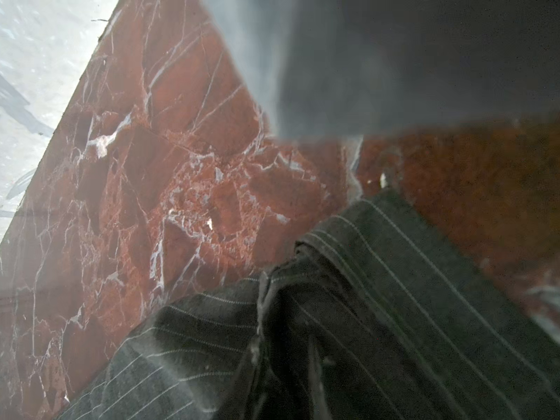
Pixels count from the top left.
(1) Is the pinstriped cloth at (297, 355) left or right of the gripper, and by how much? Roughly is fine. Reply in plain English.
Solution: 6 mm right, more or less.
